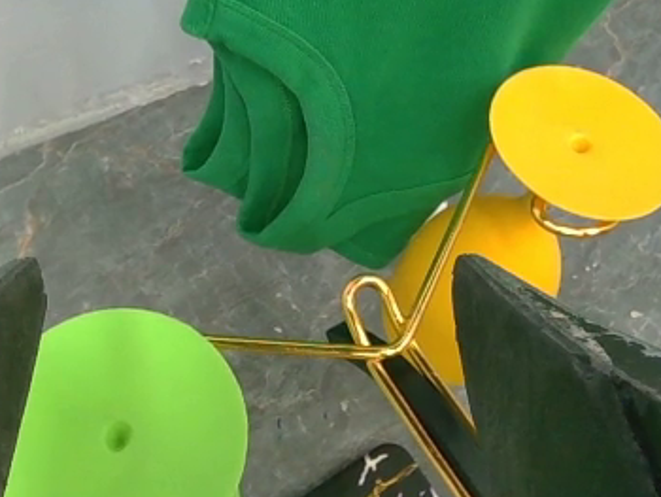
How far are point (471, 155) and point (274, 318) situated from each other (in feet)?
0.765

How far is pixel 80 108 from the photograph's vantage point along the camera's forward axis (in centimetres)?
57.5

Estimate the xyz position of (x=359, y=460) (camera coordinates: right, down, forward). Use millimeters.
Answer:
(17, 134, 489)

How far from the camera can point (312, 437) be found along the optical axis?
1.664 feet

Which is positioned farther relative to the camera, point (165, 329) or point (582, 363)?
point (165, 329)

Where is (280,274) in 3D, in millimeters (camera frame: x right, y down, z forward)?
(-38, 19, 554)

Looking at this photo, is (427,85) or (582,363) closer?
(582,363)

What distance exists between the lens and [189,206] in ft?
1.860

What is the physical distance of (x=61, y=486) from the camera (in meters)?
0.200

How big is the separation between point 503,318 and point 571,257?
500 mm

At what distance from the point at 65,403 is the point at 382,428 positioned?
1.100 feet

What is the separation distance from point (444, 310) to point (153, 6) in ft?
1.024

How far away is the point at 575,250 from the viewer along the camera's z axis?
600 millimetres

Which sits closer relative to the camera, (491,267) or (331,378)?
(491,267)

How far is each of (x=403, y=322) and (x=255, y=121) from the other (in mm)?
152

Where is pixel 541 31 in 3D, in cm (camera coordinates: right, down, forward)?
(8.4, -8.7, 29.5)

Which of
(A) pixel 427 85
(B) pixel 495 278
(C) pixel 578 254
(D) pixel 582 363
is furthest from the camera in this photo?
(C) pixel 578 254

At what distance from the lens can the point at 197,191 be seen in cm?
57.4

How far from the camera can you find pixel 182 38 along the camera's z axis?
56.3 cm

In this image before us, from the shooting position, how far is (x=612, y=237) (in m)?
0.611

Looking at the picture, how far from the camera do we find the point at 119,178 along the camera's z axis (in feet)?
1.865

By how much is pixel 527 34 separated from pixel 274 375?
0.307m

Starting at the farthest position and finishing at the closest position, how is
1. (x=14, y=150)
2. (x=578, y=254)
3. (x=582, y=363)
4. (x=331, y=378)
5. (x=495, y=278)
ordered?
1. (x=578, y=254)
2. (x=14, y=150)
3. (x=331, y=378)
4. (x=495, y=278)
5. (x=582, y=363)
